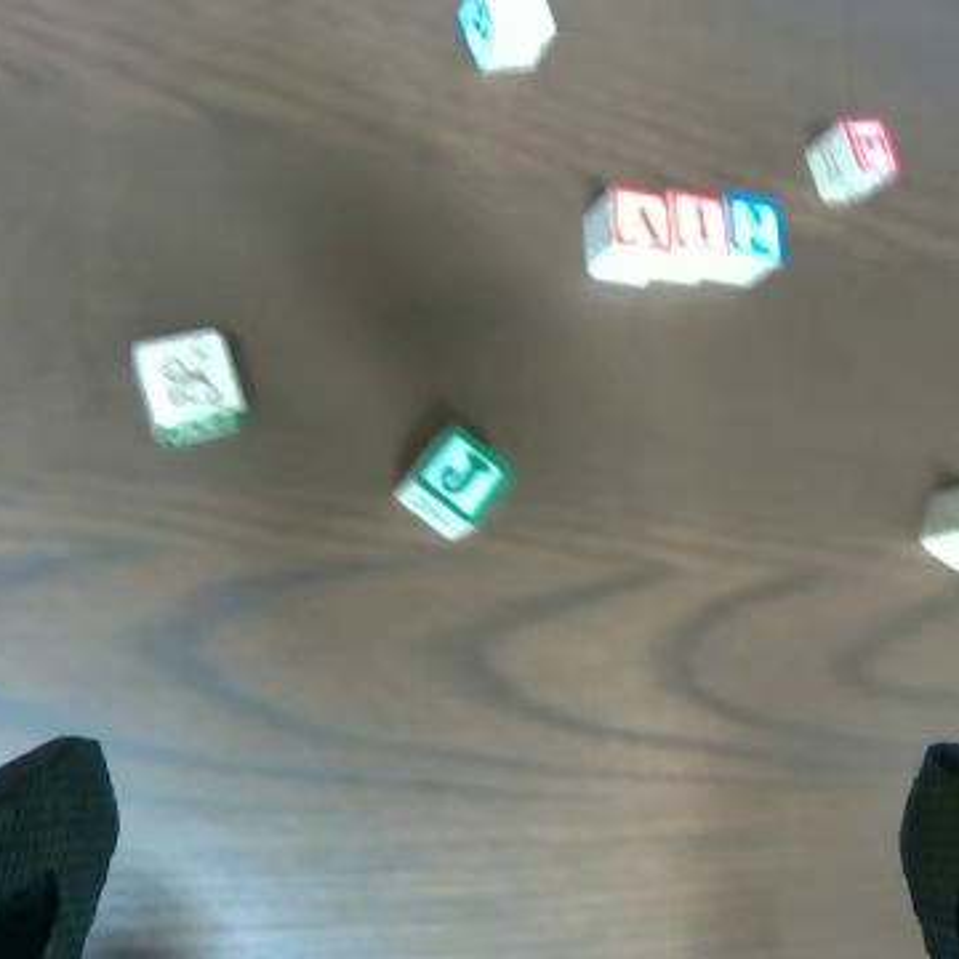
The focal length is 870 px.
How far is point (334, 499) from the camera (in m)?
0.342
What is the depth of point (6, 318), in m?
0.316
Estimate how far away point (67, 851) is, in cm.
8.7
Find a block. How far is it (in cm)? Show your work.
Pixel: (185, 363)
Edges: (146, 399), (236, 373)
Size in pixels = √((236 − 146)² + (399 − 373)²) = 94 px
Real size ≈ 3.1 cm
Depth = focal length × real size ÷ size in pixels = 870 × 3.1 ÷ 94 = 28.7 cm
